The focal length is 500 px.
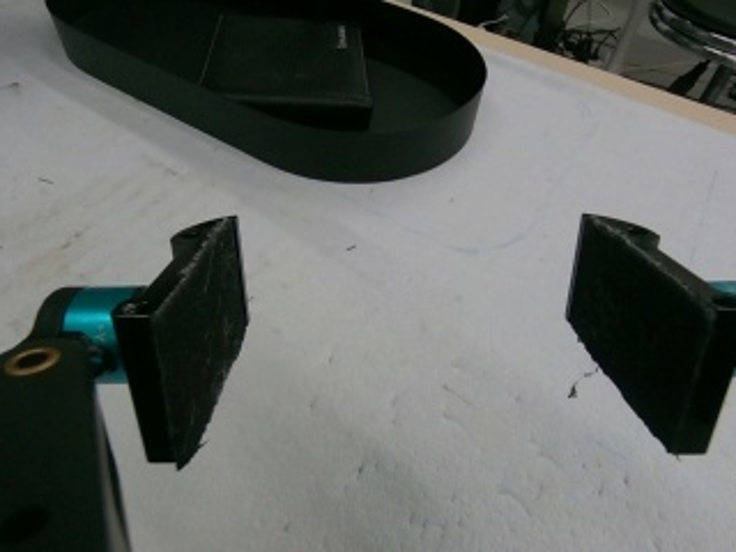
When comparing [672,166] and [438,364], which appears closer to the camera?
[438,364]

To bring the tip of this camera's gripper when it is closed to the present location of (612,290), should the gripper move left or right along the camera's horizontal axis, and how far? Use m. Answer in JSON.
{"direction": "right", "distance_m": 0.038}

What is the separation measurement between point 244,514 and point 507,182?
198 millimetres

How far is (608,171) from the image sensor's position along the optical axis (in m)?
0.275

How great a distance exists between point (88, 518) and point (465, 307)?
171 millimetres

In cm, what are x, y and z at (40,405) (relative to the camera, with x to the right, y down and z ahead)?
(-4.0, 1.6, 6.1)

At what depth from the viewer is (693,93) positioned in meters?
0.878

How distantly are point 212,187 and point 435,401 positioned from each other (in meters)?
0.149

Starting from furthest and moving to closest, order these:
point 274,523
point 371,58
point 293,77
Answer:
point 371,58 > point 293,77 > point 274,523

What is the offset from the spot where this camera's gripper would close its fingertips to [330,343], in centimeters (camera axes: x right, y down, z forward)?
(-2.3, 1.9, 7.6)

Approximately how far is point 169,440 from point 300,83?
24.7cm

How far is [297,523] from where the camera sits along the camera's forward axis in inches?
5.77

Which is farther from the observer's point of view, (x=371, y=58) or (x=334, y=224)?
(x=371, y=58)

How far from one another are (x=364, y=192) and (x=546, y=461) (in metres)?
0.146

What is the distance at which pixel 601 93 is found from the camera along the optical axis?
33.3 centimetres

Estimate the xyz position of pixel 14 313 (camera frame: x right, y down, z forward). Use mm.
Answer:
(-134, 14, 188)

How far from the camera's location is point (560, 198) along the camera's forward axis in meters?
0.256

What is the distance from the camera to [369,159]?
0.797ft

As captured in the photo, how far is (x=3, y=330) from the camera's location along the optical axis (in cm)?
18.3

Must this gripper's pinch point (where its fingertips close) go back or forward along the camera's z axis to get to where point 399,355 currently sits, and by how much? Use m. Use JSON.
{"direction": "forward", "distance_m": 0.075}

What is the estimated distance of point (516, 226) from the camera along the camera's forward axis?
239mm

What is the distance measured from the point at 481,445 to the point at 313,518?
0.194 feet

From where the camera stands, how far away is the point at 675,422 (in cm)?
7.9

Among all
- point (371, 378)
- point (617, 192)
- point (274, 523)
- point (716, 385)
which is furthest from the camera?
point (617, 192)

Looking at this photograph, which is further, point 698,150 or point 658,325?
point 698,150

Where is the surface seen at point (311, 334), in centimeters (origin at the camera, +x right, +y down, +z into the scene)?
(-2.1, 2.2, 19.1)

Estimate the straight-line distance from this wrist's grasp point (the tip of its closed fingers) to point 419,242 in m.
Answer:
0.118
